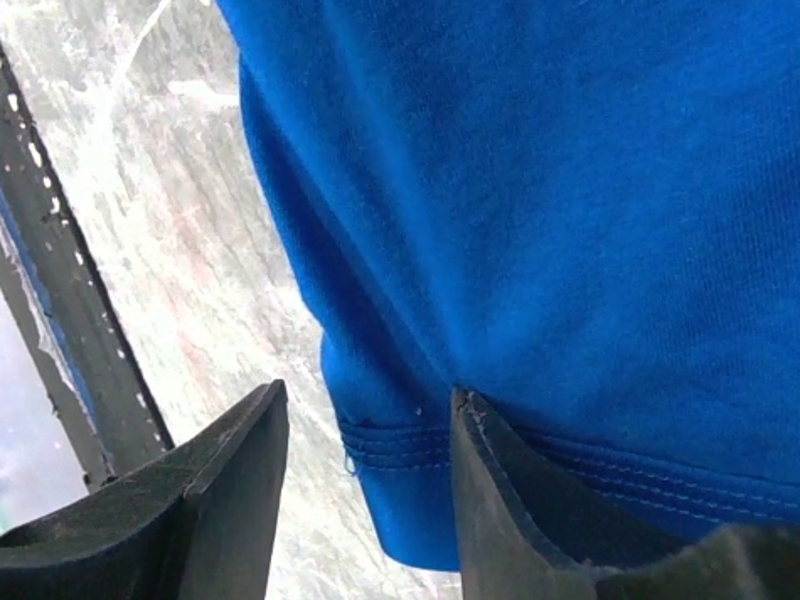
Distance from the claw tips to the blue fabric at (674, 150) is estimated at 7.9 cm.
